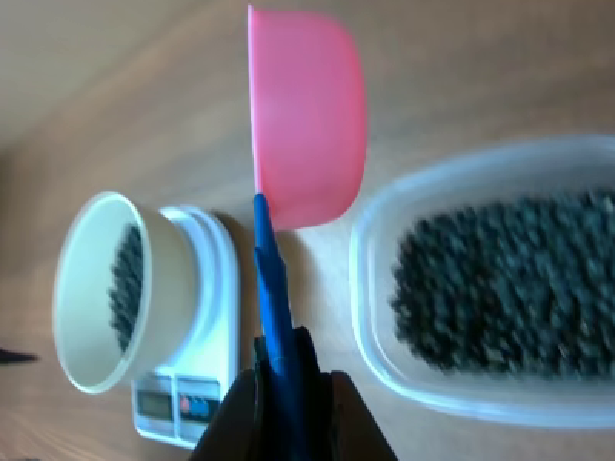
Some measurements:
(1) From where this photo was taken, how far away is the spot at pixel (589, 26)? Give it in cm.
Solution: Roughly 28.0 cm from the viewpoint.
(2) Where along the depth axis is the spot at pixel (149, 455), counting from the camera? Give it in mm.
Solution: That's 513 mm.
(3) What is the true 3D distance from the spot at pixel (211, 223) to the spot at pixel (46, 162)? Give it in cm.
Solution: 53.4 cm
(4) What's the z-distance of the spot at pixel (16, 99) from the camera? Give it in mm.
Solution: The spot at pixel (16, 99) sits about 795 mm away.
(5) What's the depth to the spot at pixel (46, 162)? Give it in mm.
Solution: Maybe 838 mm.
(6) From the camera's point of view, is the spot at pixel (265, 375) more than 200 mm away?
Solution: no
